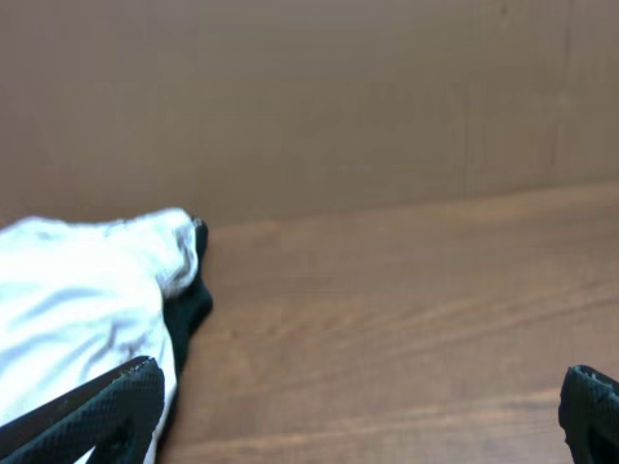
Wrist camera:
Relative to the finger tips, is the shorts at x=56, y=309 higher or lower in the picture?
In the picture, the shorts at x=56, y=309 appears higher than the finger tips.
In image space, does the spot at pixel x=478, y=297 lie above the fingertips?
Yes.
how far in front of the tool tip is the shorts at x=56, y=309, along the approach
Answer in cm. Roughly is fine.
That'd be 18 centimetres.
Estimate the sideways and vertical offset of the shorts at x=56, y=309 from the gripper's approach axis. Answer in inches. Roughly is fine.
Move the gripper 9 inches left and 5 inches down.
